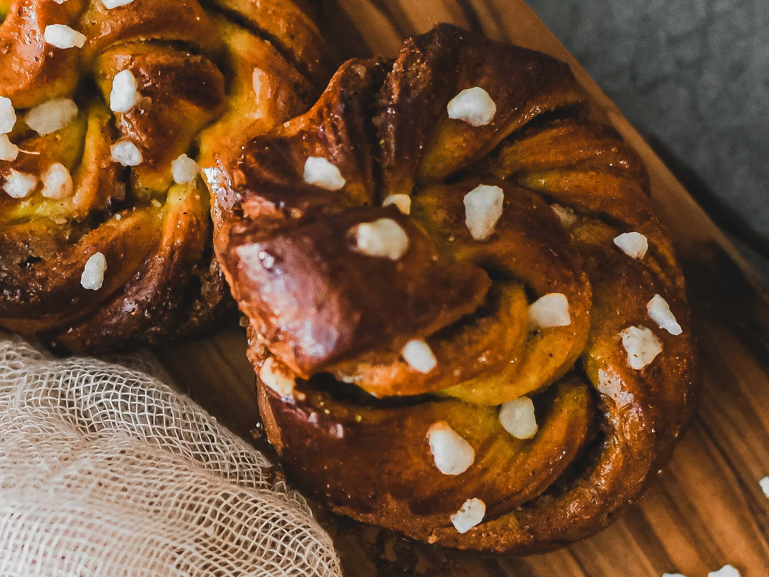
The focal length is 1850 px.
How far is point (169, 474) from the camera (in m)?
0.341
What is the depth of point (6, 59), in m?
0.343
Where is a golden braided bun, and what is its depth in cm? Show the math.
Position in the image: (459, 300)
Edge pixels: (349, 62), (571, 537)
Size in the image = sqrt((571 - 349)^2 + (537 - 62)^2) = 524 px
True size: about 9.3 cm
Depth = focal length * true size / size in the image = 1850 * 9.3 / 524 = 32.8 cm
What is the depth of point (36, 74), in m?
0.339
